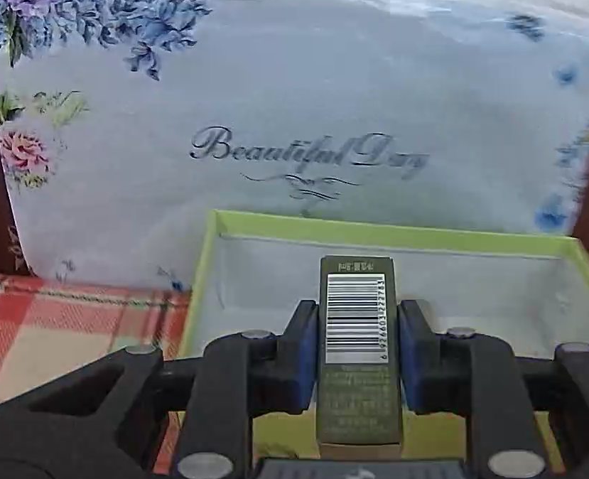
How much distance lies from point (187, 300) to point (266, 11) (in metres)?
0.238

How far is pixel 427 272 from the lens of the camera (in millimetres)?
394

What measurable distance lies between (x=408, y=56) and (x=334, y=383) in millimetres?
279

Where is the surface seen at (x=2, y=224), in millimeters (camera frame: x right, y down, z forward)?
(-251, -6, 403)

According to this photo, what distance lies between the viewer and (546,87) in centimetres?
36.0

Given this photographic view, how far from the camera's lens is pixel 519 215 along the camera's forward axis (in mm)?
422

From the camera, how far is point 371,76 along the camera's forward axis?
350mm

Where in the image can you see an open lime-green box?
(510, 232)

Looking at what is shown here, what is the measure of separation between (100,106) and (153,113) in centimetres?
4.0

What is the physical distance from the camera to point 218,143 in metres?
0.372

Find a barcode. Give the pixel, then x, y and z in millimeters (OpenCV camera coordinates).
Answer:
(357, 342), at (16, 26, 133)

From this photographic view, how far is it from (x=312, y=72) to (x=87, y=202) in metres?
0.202

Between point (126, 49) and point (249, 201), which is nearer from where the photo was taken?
point (126, 49)

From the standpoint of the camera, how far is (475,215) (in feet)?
1.372

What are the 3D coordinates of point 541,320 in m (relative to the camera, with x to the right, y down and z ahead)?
(0.208, 0.073, 0.413)

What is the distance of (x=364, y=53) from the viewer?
342 millimetres

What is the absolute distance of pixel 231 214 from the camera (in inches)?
14.57

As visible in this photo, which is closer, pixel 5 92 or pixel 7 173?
pixel 5 92
